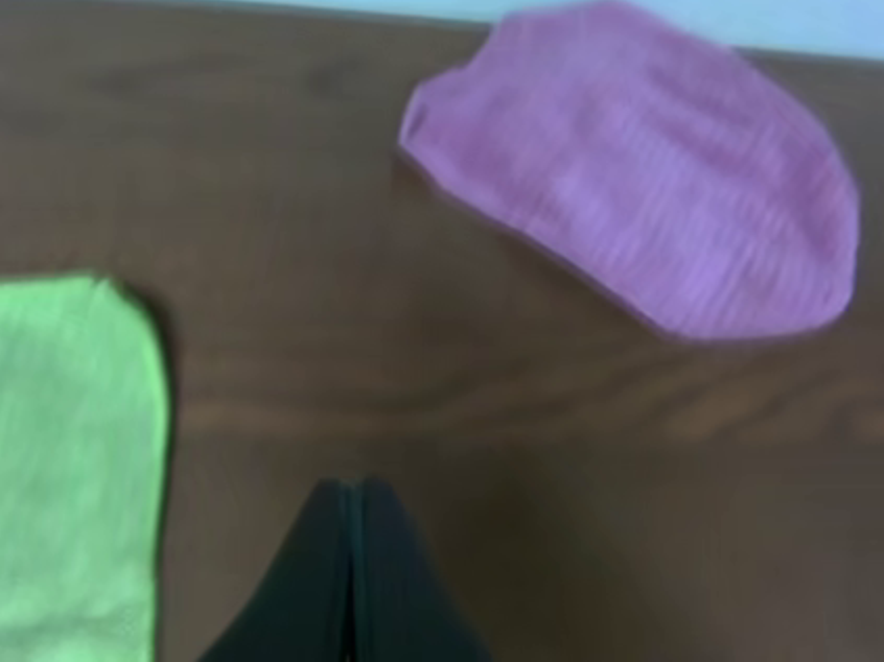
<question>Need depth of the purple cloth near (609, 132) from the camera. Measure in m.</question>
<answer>0.401 m.</answer>
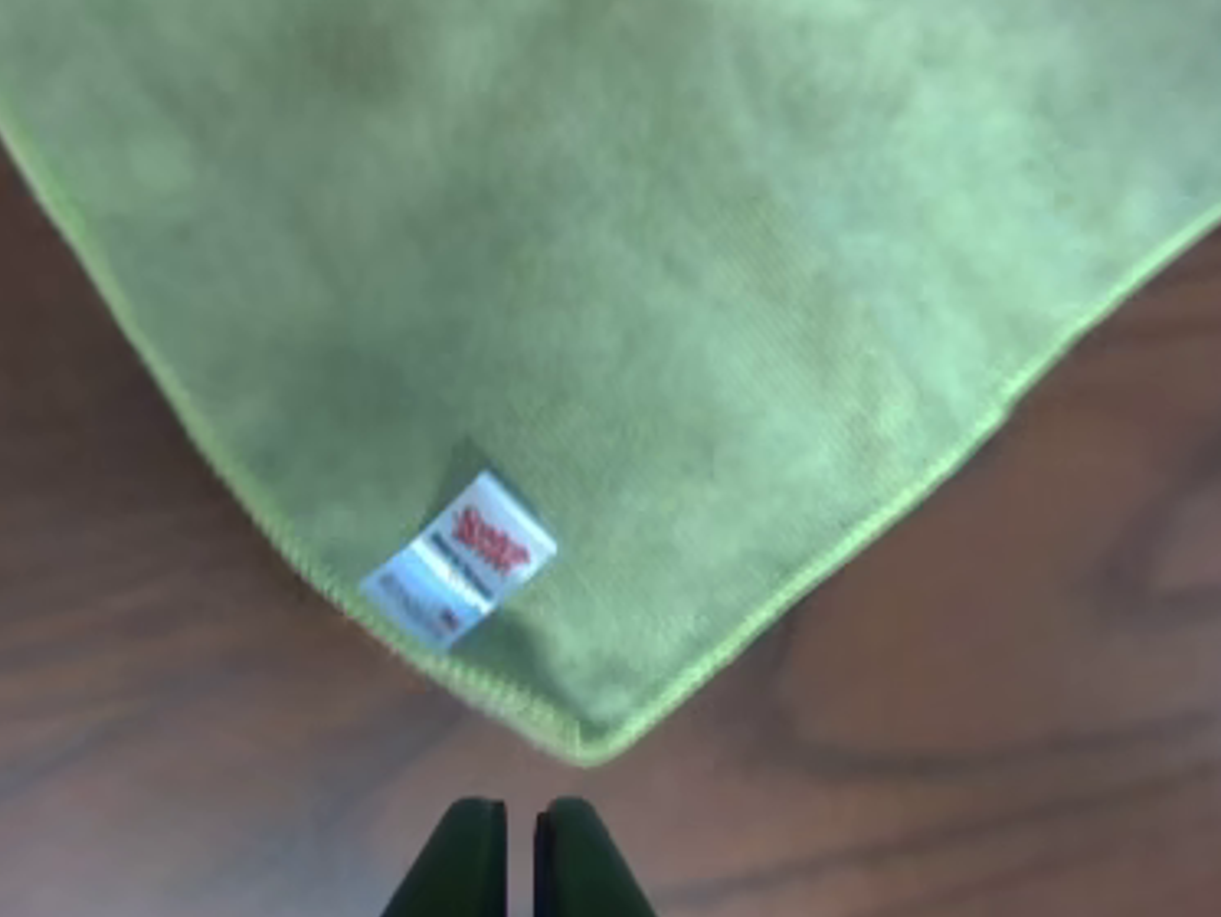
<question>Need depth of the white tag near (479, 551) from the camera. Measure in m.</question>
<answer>0.214 m.</answer>
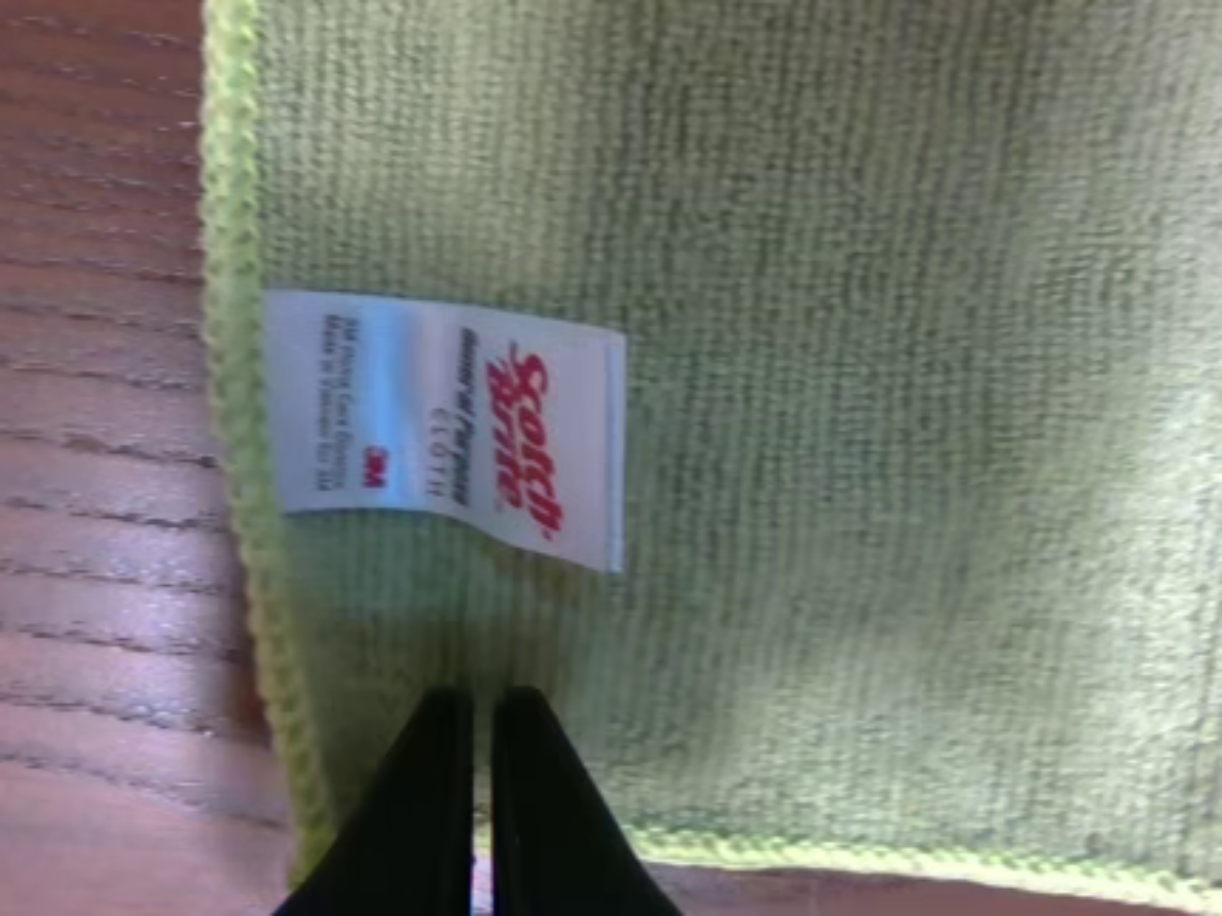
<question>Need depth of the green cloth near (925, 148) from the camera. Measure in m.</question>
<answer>0.091 m.</answer>
